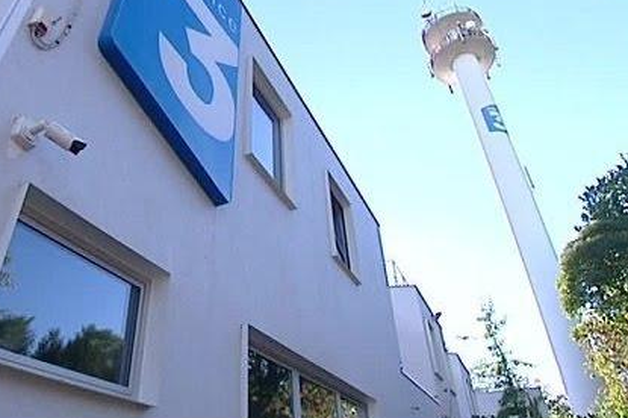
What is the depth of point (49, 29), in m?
2.50
